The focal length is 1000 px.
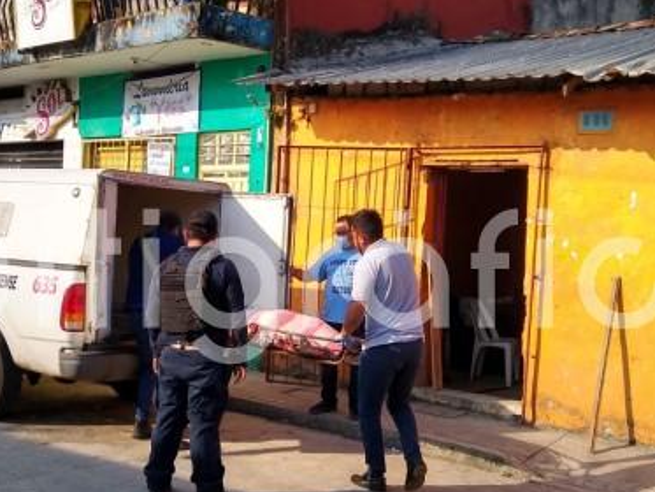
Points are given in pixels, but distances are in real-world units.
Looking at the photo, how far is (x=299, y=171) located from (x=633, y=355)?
3869 millimetres

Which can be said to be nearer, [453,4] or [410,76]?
[410,76]

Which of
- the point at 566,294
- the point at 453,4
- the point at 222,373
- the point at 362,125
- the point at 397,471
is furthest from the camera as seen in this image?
the point at 453,4

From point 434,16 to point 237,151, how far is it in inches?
129

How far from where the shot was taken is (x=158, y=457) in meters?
5.66

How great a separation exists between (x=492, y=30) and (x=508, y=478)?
7.90m

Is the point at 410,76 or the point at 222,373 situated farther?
the point at 410,76

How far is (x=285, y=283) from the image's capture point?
8.77m

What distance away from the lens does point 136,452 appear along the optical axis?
6.84 metres

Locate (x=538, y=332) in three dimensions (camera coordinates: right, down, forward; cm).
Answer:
(171, 71, 821)

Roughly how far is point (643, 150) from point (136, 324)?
4038 mm

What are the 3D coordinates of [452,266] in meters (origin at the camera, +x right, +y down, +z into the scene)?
(1.36, 0.23, 11.07)

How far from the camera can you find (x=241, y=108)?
11.2 metres

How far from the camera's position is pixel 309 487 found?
20.4 ft

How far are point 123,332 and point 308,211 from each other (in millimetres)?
3141

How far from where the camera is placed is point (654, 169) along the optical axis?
7689 millimetres

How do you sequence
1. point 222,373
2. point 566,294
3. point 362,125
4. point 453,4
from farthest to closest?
point 453,4
point 362,125
point 566,294
point 222,373

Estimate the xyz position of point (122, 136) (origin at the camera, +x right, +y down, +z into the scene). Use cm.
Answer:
(-266, -142, 1294)

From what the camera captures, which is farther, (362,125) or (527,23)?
(527,23)

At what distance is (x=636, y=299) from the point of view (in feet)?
25.3

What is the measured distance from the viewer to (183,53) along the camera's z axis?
451 inches

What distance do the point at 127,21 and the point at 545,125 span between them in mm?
5316

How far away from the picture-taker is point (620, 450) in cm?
753
